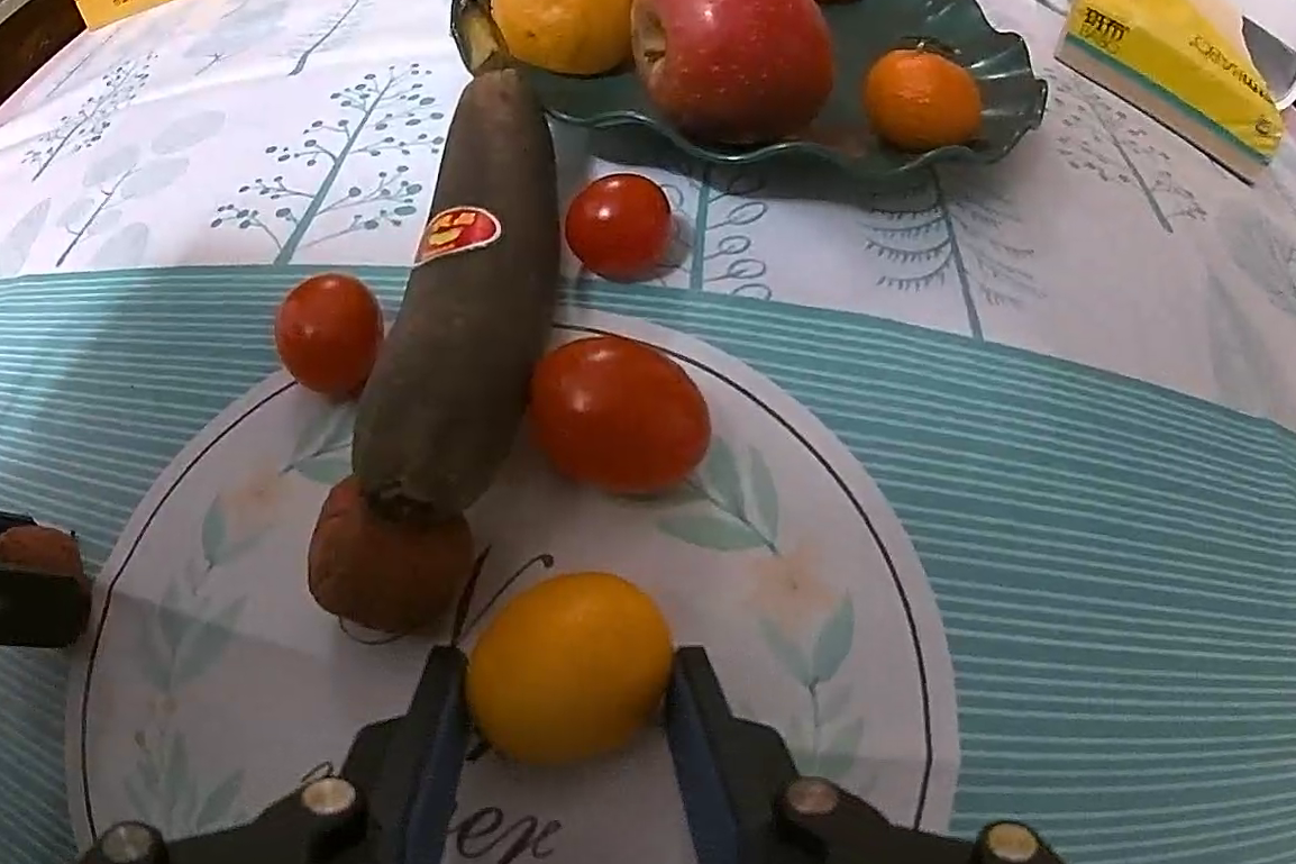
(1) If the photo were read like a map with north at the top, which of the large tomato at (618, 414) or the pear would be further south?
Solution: The large tomato.
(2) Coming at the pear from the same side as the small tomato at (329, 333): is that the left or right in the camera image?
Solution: Left.
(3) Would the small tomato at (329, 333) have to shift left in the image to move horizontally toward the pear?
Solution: No.
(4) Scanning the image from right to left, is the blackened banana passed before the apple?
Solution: No.
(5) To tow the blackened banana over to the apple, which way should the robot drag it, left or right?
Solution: Right.
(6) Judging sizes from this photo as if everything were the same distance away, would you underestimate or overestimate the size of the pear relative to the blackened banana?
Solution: Underestimate.
